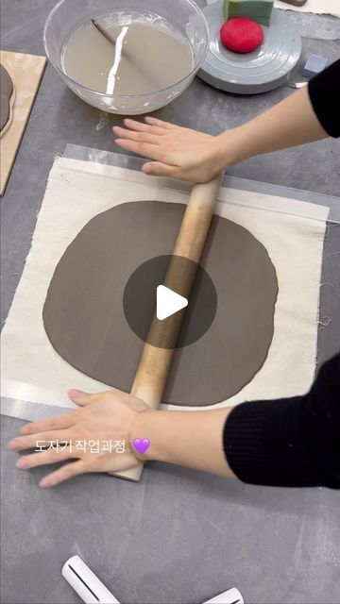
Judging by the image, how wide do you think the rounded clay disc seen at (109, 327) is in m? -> about 0.294 metres
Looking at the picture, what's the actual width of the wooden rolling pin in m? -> about 0.040 metres
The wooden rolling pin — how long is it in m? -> about 0.412 metres
